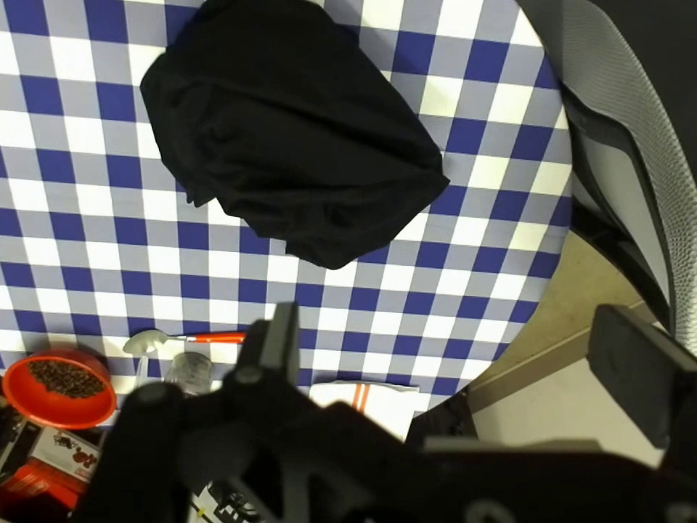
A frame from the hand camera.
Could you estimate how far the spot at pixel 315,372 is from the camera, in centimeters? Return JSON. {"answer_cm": 85.7}
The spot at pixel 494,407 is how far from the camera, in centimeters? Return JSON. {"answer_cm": 193.4}
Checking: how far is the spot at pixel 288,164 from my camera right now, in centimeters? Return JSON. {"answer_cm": 54.1}
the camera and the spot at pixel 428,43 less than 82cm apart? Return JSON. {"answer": true}
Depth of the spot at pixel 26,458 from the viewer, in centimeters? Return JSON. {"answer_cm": 181.8}
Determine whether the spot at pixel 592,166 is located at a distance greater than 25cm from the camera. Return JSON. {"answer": true}
